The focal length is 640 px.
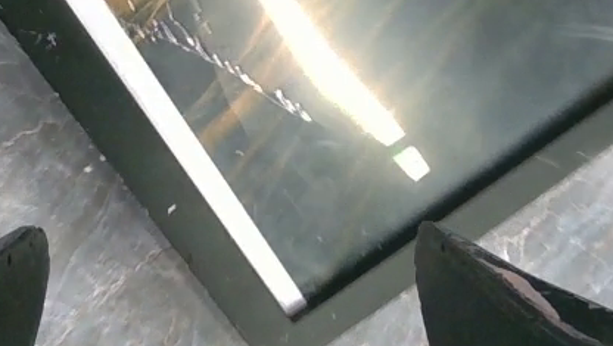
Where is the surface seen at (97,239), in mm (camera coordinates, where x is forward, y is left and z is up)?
(241, 81, -26)

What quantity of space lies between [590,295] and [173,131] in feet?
0.800

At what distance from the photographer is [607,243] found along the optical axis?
0.341m

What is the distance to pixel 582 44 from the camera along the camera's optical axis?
0.279 meters

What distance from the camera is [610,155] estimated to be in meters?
0.320

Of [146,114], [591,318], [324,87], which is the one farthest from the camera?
[324,87]

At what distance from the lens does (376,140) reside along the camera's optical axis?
0.847 feet

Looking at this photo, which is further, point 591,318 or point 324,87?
point 324,87

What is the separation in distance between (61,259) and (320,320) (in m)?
0.112

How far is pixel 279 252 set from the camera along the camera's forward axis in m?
0.260

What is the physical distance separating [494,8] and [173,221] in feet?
0.491

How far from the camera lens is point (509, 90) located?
0.896ft

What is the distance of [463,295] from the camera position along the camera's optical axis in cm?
12.0

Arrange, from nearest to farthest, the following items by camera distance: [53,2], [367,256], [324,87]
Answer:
[53,2], [324,87], [367,256]

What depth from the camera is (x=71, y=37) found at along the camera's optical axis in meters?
0.200

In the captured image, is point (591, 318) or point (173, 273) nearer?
point (591, 318)

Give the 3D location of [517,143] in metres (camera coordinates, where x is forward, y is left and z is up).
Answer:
(0.284, -0.089, 0.013)

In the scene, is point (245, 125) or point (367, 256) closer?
point (245, 125)

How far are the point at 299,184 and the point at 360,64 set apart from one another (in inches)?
2.04

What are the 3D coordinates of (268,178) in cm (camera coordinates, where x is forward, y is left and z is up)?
(24.6, 1.5, -0.2)

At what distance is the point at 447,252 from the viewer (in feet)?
0.423

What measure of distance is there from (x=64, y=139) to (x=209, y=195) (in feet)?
0.188

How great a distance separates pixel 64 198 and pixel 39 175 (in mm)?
13
